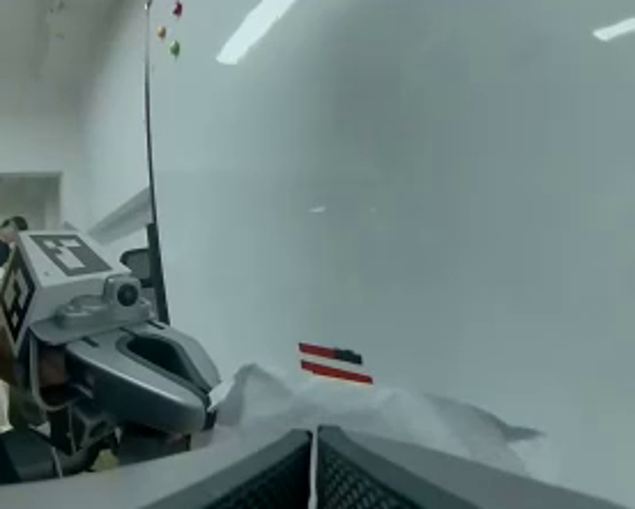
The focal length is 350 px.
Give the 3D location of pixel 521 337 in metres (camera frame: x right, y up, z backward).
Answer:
(0.141, -0.057, -0.218)

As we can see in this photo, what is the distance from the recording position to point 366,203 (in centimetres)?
31.0

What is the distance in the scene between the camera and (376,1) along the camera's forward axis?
27.5 cm

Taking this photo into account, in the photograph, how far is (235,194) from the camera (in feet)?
1.557

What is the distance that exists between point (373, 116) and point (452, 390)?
240 mm

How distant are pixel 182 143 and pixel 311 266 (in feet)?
1.310

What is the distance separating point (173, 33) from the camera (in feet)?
2.033

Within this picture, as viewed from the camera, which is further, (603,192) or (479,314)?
(479,314)

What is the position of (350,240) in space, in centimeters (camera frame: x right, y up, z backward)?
(3.1, 1.3, -32.7)

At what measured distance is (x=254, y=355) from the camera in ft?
1.557

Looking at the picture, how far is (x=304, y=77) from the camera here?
353 millimetres

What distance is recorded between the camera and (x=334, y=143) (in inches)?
13.00

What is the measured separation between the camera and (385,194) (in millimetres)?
294

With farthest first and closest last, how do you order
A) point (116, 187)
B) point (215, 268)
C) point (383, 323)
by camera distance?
point (116, 187) > point (215, 268) > point (383, 323)

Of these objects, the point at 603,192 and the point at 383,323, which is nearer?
the point at 603,192

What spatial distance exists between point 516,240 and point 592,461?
0.536 ft

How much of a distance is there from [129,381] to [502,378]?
24.9cm
